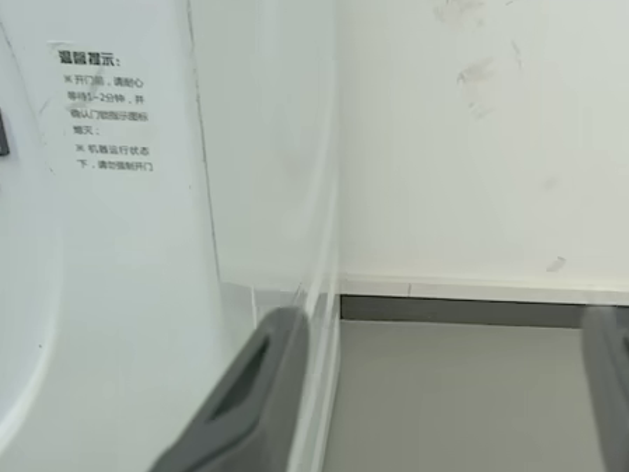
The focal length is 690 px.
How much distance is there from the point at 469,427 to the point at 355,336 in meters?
0.242

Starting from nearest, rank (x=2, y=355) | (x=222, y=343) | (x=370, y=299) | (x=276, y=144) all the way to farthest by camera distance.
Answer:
(x=222, y=343) < (x=2, y=355) < (x=276, y=144) < (x=370, y=299)

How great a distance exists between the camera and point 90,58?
0.277 meters

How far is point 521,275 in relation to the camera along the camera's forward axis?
37.63 inches

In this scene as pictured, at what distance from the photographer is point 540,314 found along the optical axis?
974 mm

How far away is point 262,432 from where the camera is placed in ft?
0.297

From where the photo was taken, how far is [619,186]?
0.879m

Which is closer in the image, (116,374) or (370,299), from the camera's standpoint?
(116,374)

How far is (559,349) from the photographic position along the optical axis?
0.931 metres

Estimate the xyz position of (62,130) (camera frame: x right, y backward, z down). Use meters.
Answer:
(-0.096, -0.293, -0.040)

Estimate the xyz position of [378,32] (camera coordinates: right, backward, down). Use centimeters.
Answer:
(7.9, -84.7, -24.2)

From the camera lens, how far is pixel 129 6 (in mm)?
266

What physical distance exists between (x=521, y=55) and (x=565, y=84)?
0.066m

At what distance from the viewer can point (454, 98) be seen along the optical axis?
0.866 m

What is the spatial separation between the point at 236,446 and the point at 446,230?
876 mm

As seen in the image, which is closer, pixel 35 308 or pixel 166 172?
pixel 166 172

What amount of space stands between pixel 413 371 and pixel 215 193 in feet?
2.166

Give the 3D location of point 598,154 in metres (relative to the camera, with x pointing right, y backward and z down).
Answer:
(0.367, -0.866, -0.108)

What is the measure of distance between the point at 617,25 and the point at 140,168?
69.7 centimetres

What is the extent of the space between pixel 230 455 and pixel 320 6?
56.7 cm

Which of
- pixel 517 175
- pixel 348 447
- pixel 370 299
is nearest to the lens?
pixel 348 447

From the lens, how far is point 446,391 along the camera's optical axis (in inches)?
34.27

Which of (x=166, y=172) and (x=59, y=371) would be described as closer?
(x=166, y=172)
